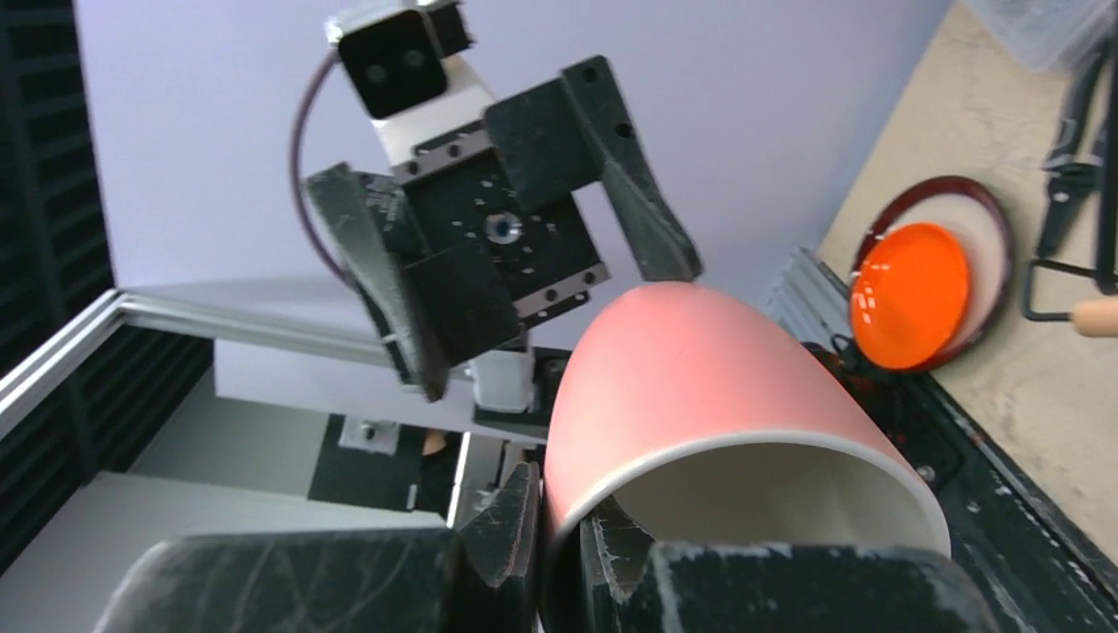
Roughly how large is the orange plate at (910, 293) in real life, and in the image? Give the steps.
Actual size ~ 15.1 cm
Edges: (884, 366), (936, 225)
Apparent size = sqrt((936 - 884)**2 + (366 - 225)**2) = 150 px
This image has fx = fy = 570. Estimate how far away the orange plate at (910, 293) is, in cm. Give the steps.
Depth = focal length * actual size / apparent size = 570 * 15.1 / 150 = 57.4 cm
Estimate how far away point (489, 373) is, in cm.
49.5
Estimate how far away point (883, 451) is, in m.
0.102
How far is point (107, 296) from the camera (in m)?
0.783
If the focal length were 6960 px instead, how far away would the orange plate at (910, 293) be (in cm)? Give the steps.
Depth = focal length * actual size / apparent size = 6960 * 15.1 / 150 = 700.6 cm
